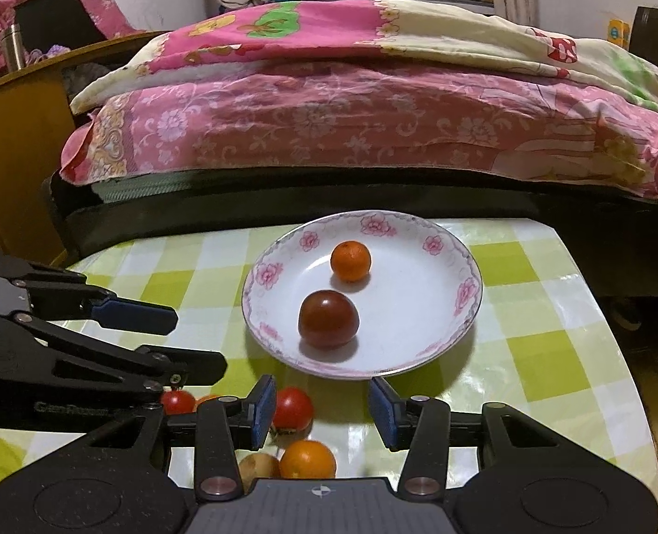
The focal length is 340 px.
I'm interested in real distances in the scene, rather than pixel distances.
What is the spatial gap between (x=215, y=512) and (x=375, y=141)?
339mm

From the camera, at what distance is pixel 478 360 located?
0.739ft

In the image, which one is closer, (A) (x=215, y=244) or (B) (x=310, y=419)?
(B) (x=310, y=419)

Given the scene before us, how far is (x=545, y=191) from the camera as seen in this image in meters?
0.321

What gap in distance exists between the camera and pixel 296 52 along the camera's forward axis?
1.052 ft

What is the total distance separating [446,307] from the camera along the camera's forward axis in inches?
9.88

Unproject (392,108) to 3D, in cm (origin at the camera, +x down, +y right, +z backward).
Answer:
(-15.6, 6.2, -31.2)

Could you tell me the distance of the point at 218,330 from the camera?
0.280 m

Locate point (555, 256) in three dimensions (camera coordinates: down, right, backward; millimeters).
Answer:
(-15, 221, -288)

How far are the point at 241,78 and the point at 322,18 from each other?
0.140 meters

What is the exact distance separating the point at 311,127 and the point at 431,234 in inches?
6.21

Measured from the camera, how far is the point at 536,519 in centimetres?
3.6

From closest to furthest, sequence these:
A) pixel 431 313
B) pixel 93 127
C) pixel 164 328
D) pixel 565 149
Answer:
1. pixel 164 328
2. pixel 431 313
3. pixel 565 149
4. pixel 93 127

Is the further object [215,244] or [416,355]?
[215,244]

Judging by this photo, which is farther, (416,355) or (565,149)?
(565,149)

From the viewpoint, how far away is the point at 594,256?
1.145ft

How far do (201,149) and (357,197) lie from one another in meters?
0.177

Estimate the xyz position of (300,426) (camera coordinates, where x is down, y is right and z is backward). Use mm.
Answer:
(96, -17, -193)

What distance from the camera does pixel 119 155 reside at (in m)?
0.372

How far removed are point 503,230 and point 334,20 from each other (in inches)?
12.62

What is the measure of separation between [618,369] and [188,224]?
1.505ft

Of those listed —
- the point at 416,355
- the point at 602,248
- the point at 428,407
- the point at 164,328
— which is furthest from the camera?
the point at 602,248

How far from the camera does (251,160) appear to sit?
35.3cm
